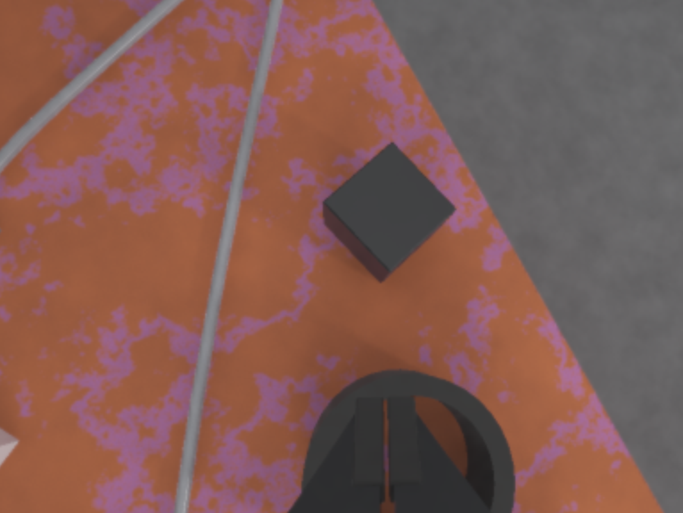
Report the depth value at the block located at (386, 212). Measure in cm.
=> 24.8 centimeters.
How big is the depth gap between pixel (630, 389) and pixel (191, 118)? Measure in cm.
=> 59.3 centimeters.
Pixel (109, 268) is how far from the camera? Measure in cm.
=> 28.8 centimeters.
Please tell me the depth of pixel (8, 303) as seen from the camera. Measure in cm.
=> 28.4 centimeters.
From the block located at (386, 212), how far is pixel (630, 389)? Measure in cm.
=> 86.9 centimeters.
What's the z-distance of pixel (243, 496) from the camera? Measure in cm.
=> 26.9 centimeters.
Let me know the depth of pixel (452, 435). Measure in cm.
=> 27.4 centimeters.
